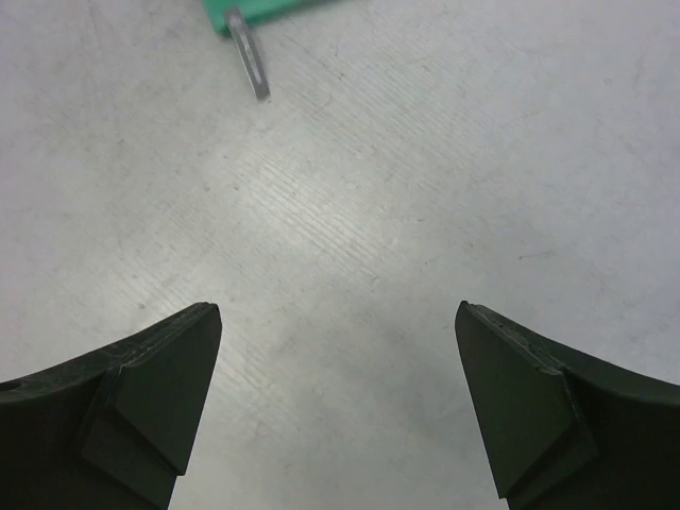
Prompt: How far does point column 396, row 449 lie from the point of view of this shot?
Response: 264 millimeters

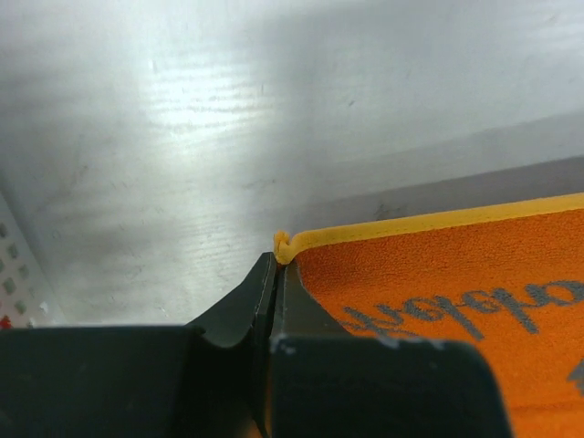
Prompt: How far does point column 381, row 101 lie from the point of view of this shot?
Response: 158 millimeters

